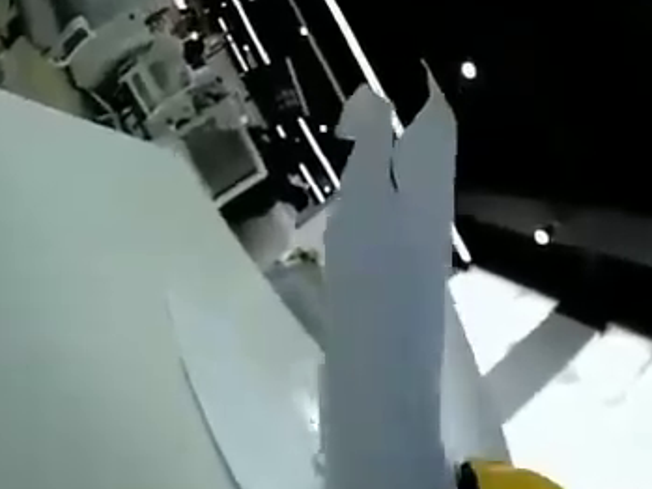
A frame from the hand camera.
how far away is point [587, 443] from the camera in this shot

Roughly 2.04 meters

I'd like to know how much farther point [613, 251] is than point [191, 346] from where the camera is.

Roughly 2.19 meters

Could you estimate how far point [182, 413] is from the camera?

Roughly 0.19 meters

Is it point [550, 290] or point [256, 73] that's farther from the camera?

Point [550, 290]

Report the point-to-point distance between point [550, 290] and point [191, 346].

Roughly 4.11 meters

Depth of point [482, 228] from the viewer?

Roughly 4.21 meters

